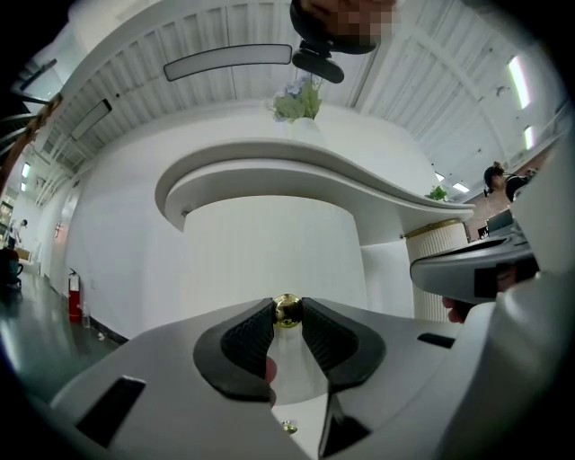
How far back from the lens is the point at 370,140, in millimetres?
1098 mm

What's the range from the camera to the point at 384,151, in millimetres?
1070 mm

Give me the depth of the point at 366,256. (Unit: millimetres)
735 mm

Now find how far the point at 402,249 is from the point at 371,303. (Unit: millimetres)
439 mm

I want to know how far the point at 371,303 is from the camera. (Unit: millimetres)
656 mm

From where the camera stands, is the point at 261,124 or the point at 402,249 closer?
the point at 402,249

